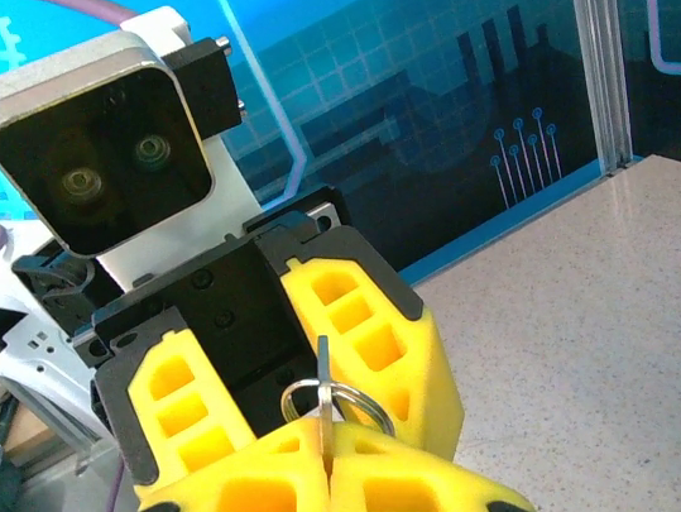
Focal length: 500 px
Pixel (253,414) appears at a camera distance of 16.0 cm.
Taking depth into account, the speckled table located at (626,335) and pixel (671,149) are 39.3 cm apart.
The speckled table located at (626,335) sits 56.5 cm from the camera.
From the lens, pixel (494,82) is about 77.6 cm away.
